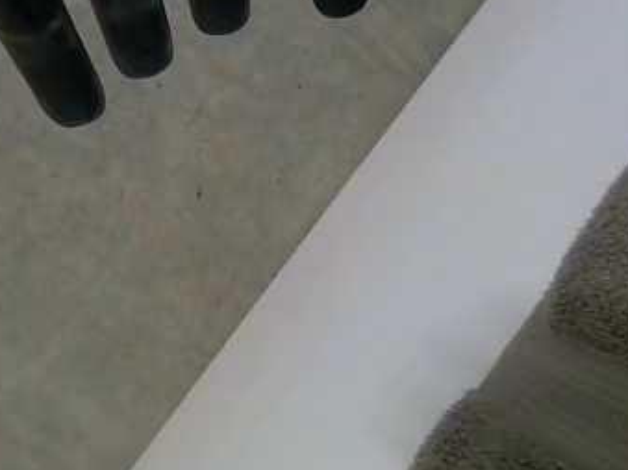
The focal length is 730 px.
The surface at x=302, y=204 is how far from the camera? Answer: 67.8 centimeters.
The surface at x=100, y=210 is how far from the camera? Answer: 63.7 centimeters.
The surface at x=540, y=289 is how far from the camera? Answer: 30.6 centimeters.
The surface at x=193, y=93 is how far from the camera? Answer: 64.2 centimeters.
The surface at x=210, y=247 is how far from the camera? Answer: 66.3 centimeters.
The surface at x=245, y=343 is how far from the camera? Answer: 62.1 centimeters.
